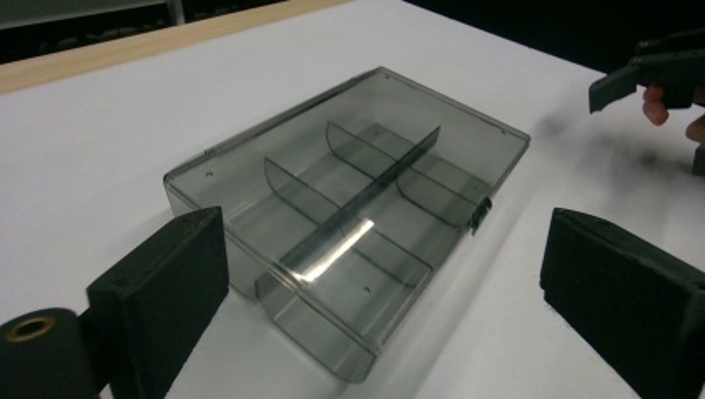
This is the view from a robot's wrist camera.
From this vantage point, how far off is the spot at pixel (617, 293)?
2.9 inches
If you measured straight from the spot at pixel (471, 275) to the spot at pixel (677, 75) with a ruler, what would you get?
8.9 inches
Estimate depth: the spot at pixel (167, 105).
11.4 inches
Measured from the camera, is the spot at pixel (235, 288) farther than the spot at pixel (459, 150)?
No
